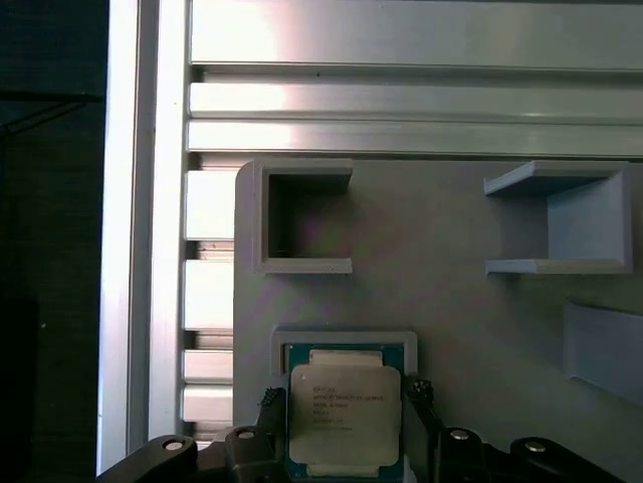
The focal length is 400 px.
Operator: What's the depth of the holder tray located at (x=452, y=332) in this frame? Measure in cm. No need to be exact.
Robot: 17 cm
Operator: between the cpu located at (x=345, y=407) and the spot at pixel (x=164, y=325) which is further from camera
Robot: The spot at pixel (x=164, y=325)
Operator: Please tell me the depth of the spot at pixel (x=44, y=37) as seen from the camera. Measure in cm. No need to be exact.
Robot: 104 cm
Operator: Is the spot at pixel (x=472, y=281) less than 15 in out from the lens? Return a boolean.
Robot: True
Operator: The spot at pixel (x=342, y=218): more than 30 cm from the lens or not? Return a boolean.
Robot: False
